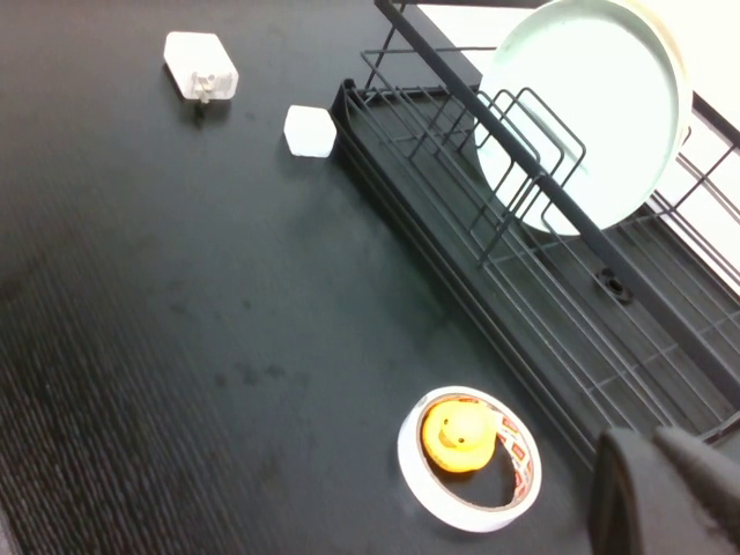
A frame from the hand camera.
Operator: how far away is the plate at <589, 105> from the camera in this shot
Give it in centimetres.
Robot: 61 cm
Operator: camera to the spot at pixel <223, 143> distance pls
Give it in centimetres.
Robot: 58 cm
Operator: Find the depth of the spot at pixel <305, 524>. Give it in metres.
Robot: 0.40 m
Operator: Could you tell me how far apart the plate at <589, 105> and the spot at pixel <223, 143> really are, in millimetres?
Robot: 311 mm
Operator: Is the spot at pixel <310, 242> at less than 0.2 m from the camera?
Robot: nope
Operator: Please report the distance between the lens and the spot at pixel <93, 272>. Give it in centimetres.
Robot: 45 cm
